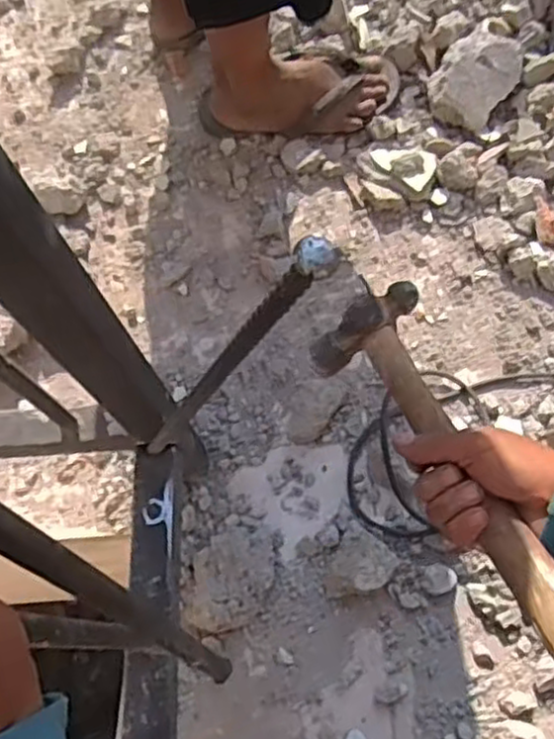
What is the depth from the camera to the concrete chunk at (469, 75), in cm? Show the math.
Edges: (504, 36), (443, 123)
True size parallel to the image plane ≈ 14.0 cm
Size in the image = √((504 − 443)² + (123 − 36)²) = 106 px
Focal length ≈ 720 px
Distance from the camera = focal length × true size ÷ size in the image = 720 × 14.0 ÷ 106 = 95.1 cm
